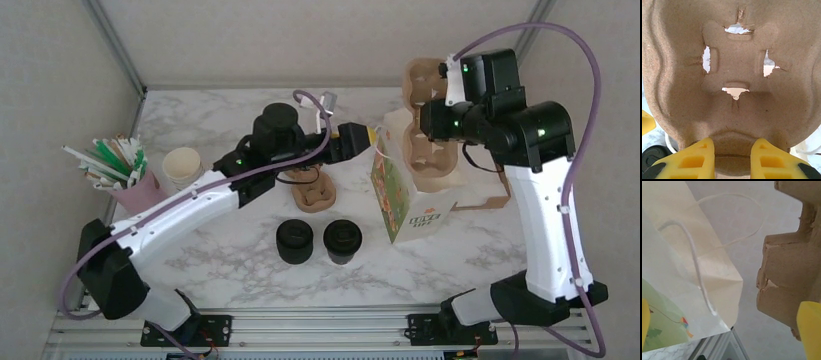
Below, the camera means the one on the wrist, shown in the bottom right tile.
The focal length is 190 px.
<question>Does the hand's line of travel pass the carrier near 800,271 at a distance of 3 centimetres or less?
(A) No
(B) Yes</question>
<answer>(A) No</answer>
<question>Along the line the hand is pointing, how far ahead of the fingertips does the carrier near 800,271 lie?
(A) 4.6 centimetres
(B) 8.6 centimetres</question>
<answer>(A) 4.6 centimetres</answer>
